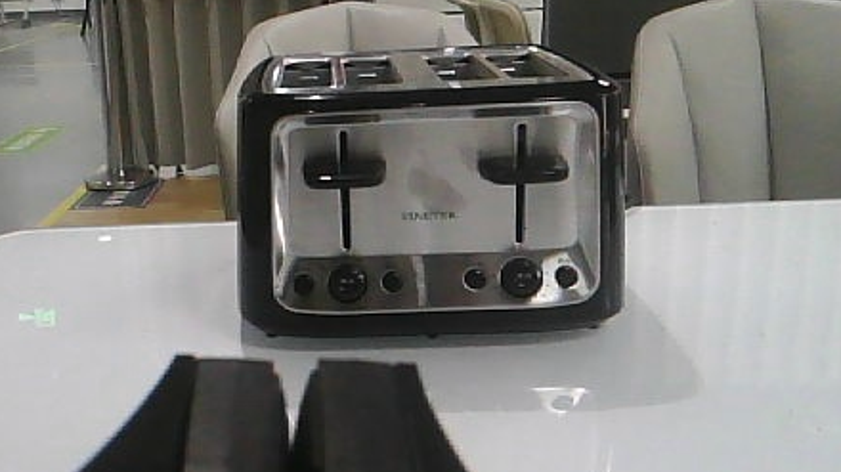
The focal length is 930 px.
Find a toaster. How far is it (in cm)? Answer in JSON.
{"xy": [432, 190], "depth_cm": 61.8}
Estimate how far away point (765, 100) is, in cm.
140.5
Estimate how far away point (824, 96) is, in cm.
138.1
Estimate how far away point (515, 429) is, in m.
0.53
